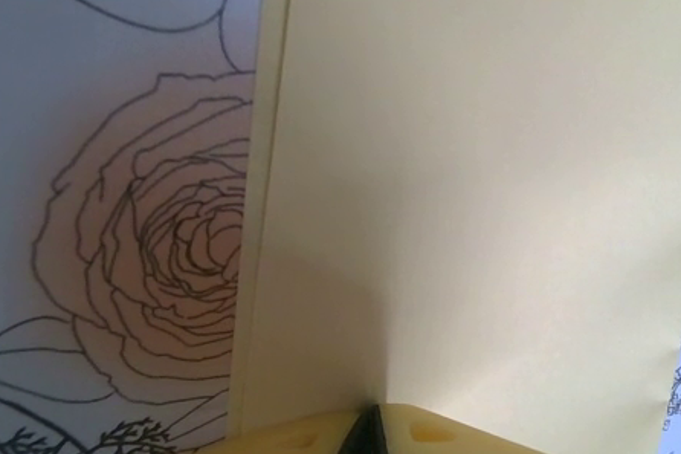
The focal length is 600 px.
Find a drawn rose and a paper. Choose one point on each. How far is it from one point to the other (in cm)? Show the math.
Drawn rose: pixel (138, 240), depth ≈ 6.2 cm
Paper: pixel (535, 32), depth ≈ 7.6 cm
Offset across the image ≈ 5.3 cm
Depth offset = 7.6 − 6.2 = 1.4 cm
Distance = √(offset across the image² + depth offset²) = √(5.3² + 1.4²) = 5.5 cm
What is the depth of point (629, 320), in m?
0.118
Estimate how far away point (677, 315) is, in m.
0.128
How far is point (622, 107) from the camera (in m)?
0.091
